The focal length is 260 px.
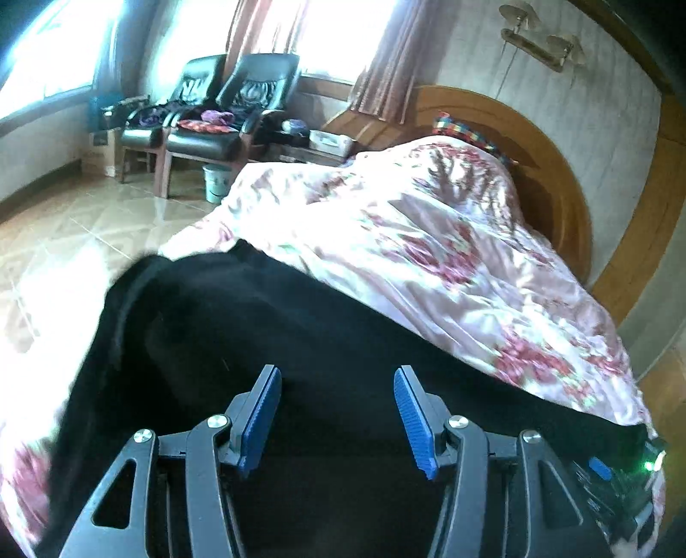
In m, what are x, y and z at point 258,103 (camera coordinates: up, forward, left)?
(1.333, 1.362, 0.534)

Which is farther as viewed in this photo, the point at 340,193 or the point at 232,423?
the point at 340,193

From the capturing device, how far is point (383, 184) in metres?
0.51

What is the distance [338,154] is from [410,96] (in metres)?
0.60

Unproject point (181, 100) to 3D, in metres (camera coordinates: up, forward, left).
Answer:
(1.612, 1.378, 1.262)

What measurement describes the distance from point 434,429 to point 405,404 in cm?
2.5

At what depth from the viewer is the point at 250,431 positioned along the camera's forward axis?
74mm

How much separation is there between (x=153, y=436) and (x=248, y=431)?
3.3cm

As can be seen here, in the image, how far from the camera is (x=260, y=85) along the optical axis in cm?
130.4

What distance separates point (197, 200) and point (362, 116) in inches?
47.92

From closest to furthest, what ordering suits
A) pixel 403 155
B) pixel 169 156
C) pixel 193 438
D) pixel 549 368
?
pixel 193 438 → pixel 549 368 → pixel 403 155 → pixel 169 156

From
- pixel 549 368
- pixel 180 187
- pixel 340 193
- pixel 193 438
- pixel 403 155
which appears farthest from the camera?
pixel 180 187

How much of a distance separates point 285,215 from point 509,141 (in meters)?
1.61

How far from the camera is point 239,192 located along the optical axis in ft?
1.52

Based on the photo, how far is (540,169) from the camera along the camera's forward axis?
1158mm

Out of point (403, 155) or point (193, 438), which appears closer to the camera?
point (193, 438)

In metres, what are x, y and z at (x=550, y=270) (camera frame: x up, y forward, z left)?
(0.080, 0.532, -0.571)

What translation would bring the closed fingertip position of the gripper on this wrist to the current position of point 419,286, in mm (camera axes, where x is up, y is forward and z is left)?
(53, 194, -105)

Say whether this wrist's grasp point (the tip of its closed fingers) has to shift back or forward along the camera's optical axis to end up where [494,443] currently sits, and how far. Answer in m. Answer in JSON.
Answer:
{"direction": "back", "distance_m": 0.064}

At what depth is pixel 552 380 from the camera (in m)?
0.32

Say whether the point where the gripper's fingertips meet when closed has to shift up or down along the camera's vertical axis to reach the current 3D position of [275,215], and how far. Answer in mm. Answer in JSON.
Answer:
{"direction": "up", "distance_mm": 175}

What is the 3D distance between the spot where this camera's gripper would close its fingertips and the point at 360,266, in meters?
0.19

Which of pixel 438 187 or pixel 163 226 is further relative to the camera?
pixel 163 226

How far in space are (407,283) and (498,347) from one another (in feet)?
0.57

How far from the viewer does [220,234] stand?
1.245 feet

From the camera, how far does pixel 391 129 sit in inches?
53.72

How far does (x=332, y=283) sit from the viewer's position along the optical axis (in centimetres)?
27.6
